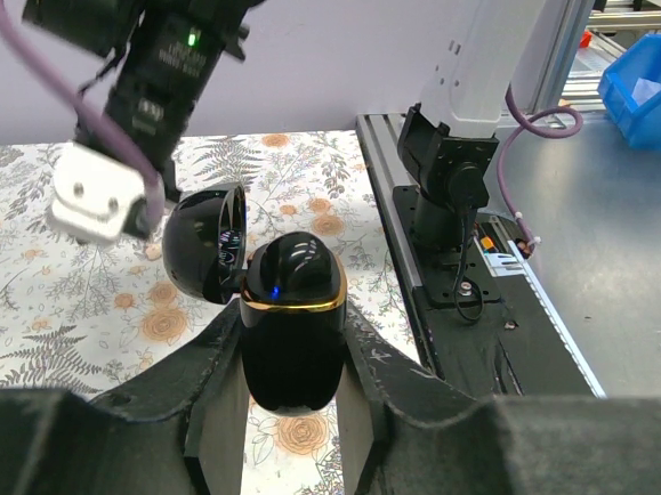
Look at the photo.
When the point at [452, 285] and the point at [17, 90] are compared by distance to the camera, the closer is the point at [452, 285].
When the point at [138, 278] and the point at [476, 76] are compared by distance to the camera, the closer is the point at [476, 76].
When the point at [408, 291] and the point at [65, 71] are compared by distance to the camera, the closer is the point at [408, 291].
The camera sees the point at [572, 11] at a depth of 71 centimetres.
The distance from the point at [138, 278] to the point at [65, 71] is 38 centimetres.
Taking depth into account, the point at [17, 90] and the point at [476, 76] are 65 centimetres apart.
